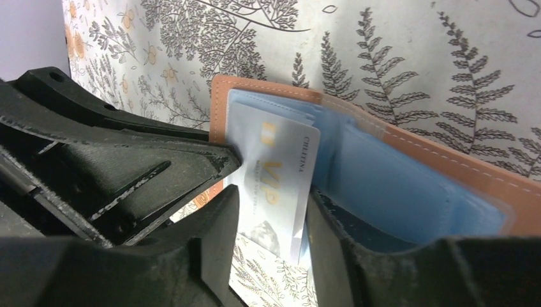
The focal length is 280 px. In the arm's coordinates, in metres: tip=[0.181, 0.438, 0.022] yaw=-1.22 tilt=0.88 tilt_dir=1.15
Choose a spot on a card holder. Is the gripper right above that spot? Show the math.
Card holder: at (389, 190)
Going straight down, the gripper lands at: (271, 190)
Gap right in the image ~ 0.061 m
Gap up in the image ~ 0.017 m
Image right, in the arm's axes = (cos(yaw), sin(yaw)) = (cos(-1.22), sin(-1.22)) = (0.344, -0.939)
Image up, in the arm's axes = (-sin(yaw), cos(yaw)) = (0.939, 0.344)
Move = gap right * image right + gap up * image up = 0.061 * (0.344, -0.939) + 0.017 * (0.939, 0.344) = (0.037, -0.051) m
New position = tip + move = (0.181, 0.438) + (0.037, -0.051) = (0.218, 0.387) m
Length of the move = sqrt(0.037**2 + (-0.051)**2) = 0.063 m
Lined up (within 0.02 m)? 0.063 >= 0.02, so no
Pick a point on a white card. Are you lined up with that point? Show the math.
White card: at (275, 142)
Going straight down, the gripper lands at: (271, 190)
Gap right in the image ~ 0.005 m
Gap up in the image ~ 0.028 m
Image right, in the arm's axes = (cos(yaw), sin(yaw)) = (cos(-1.22), sin(-1.22)) = (0.344, -0.939)
Image up, in the arm's axes = (-sin(yaw), cos(yaw)) = (0.939, 0.344)
Move = gap right * image right + gap up * image up = 0.005 * (0.344, -0.939) + 0.028 * (0.939, 0.344) = (0.028, 0.005) m
New position = tip + move = (0.181, 0.438) + (0.028, 0.005) = (0.209, 0.443) m
Length of the move = sqrt(0.028**2 + 0.005**2) = 0.028 m
Lined up (within 0.02 m)? 0.028 >= 0.02, so no
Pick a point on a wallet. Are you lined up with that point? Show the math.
Wallet: at (420, 190)
Going straight down, the gripper lands at: (271, 190)
Gap right in the image ~ 0.071 m
Gap up in the image ~ 0.021 m
Image right, in the arm's axes = (cos(yaw), sin(yaw)) = (cos(-1.22), sin(-1.22)) = (0.344, -0.939)
Image up, in the arm's axes = (-sin(yaw), cos(yaw)) = (0.939, 0.344)
Move = gap right * image right + gap up * image up = 0.071 * (0.344, -0.939) + 0.021 * (0.939, 0.344) = (0.044, -0.059) m
New position = tip + move = (0.181, 0.438) + (0.044, -0.059) = (0.225, 0.379) m
Length of the move = sqrt(0.044**2 + (-0.059)**2) = 0.074 m
Lined up (within 0.02 m)? 0.074 >= 0.02, so no
